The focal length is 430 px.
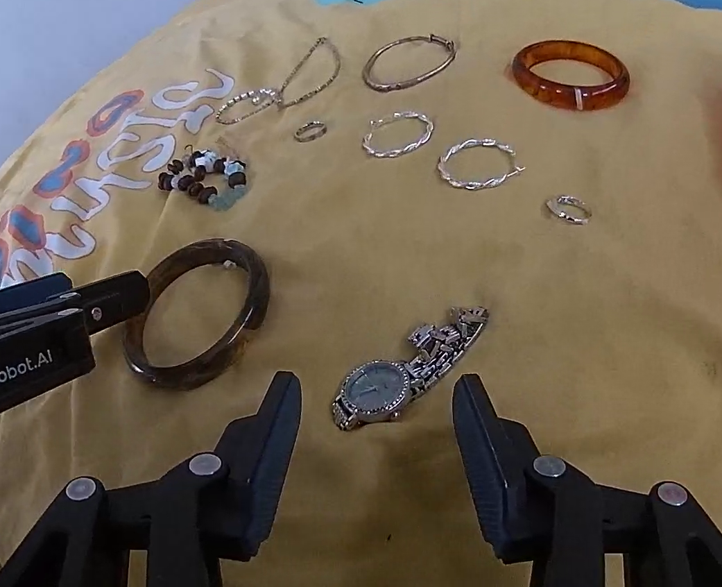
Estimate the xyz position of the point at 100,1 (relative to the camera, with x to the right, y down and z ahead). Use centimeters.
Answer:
(-103.5, -111.6, 114.7)

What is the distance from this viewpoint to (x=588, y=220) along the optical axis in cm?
15.5

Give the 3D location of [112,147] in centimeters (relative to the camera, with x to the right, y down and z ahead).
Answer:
(-22.9, -13.0, 32.8)

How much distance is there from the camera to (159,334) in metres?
0.177

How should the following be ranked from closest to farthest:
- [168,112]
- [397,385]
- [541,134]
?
[397,385], [541,134], [168,112]

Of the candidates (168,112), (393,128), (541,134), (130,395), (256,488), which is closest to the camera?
(256,488)

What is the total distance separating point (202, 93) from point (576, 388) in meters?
0.367

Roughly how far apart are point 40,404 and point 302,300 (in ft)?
0.510

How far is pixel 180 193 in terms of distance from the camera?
0.243 meters

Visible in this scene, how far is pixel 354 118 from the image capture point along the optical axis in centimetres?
24.6

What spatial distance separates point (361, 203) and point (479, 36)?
0.184 metres

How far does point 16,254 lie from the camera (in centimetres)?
26.8

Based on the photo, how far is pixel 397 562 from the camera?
0.345 ft

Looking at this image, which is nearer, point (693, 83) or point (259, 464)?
point (259, 464)

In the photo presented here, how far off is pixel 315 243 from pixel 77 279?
0.517 ft

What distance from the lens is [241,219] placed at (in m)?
0.212

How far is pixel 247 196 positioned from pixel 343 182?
55mm

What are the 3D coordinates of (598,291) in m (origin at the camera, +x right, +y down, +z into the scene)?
(0.084, 0.000, 0.136)

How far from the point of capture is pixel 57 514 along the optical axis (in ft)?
0.181

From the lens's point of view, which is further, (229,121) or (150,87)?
(150,87)

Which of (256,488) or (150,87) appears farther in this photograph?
(150,87)

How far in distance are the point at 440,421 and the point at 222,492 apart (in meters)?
0.076

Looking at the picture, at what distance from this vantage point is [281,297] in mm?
174
